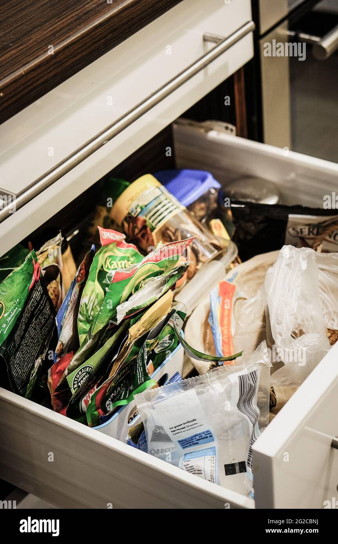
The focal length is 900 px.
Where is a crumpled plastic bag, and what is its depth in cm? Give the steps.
Pixel: (294, 315)
Opposite edges: (294, 247), (295, 384)
Size in the image = sqrt((295 - 294)^2 + (384 - 247)^2) = 137 px
Actual size ≈ 16.9 cm
Depth = focal length * actual size / size in the image = 900 * 16.9 / 137 = 111.0 cm
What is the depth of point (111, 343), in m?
1.04
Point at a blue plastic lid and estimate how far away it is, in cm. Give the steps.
Pixel: (187, 184)
Opposite edges: (154, 177), (220, 187)
Size in the image = sqrt((220 - 154)^2 + (187 - 177)^2) = 67 px
Actual size ≈ 10.2 cm
Depth = focal length * actual size / size in the image = 900 * 10.2 / 67 = 137.0 cm
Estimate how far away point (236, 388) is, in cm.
99.3
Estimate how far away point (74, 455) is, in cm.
101.7
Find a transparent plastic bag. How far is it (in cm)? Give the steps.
Pixel: (209, 421)
Opposite edges: (163, 460), (269, 365)
Size in the image = sqrt((269 - 163)^2 + (460 - 365)^2) = 142 px
Actual size ≈ 15.9 cm
Depth = focal length * actual size / size in the image = 900 * 15.9 / 142 = 100.8 cm
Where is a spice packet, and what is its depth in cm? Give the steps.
Pixel: (128, 364)
Opposite edges: (91, 426), (169, 291)
Size in the image = sqrt((169 - 91)^2 + (426 - 291)^2) = 156 px
Actual size ≈ 18.1 cm
Depth = focal length * actual size / size in the image = 900 * 18.1 / 156 = 104.4 cm
